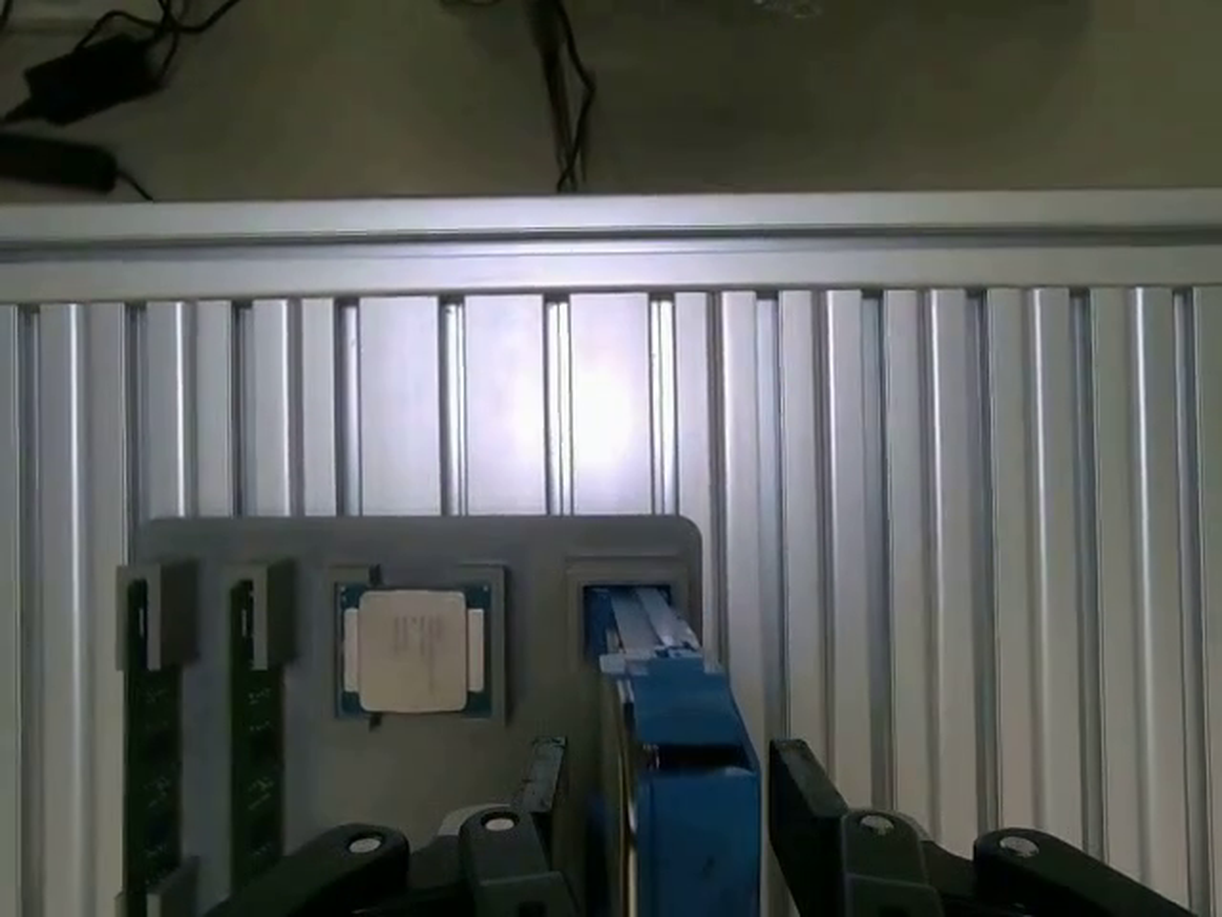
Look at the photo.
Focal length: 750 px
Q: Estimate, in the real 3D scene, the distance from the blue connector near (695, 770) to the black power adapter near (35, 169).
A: 142.1cm.
